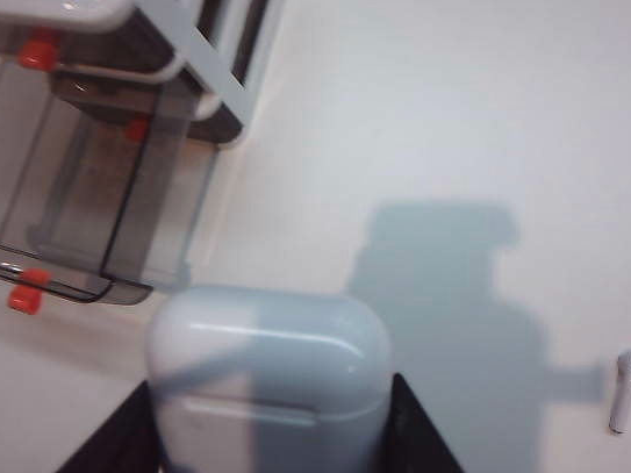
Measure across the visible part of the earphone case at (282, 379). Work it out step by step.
Physical span ≈ 4.0 cm
Edges: (148, 379), (391, 379)
Span in the image = 391 − 148 = 243 px
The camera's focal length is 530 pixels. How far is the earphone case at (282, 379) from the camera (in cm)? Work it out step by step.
Distance from the camera = focal length × physical span ÷ span in the image = 530 × 4.0 ÷ 243 = 8.7 cm
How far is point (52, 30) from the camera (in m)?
0.271
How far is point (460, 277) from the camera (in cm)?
32.5
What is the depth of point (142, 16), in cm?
25.4
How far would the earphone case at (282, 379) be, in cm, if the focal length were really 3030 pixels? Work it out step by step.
Distance from the camera = focal length × physical span ÷ span in the image = 3030 × 4.0 ÷ 243 = 49.9 cm
